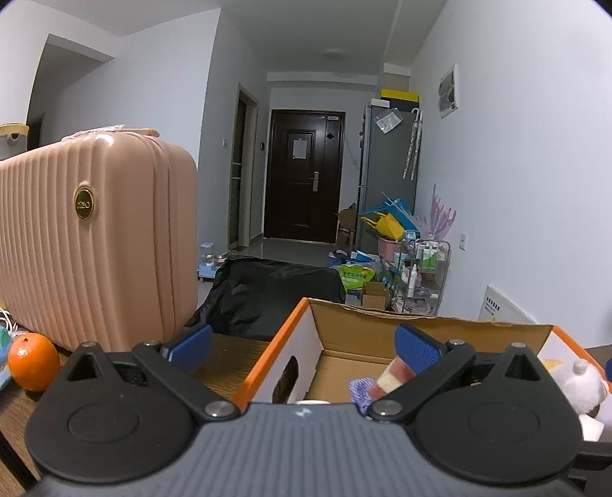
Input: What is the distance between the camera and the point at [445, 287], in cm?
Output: Somewhere near 169 cm.
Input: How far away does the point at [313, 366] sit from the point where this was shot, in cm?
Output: Looks like 28 cm.
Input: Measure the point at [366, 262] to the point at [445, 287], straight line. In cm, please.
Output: Roughly 92 cm in a straight line.
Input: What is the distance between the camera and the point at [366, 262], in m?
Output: Around 2.52 m.
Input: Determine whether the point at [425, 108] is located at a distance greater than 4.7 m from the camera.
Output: no
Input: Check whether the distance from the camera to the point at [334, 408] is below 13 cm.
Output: yes
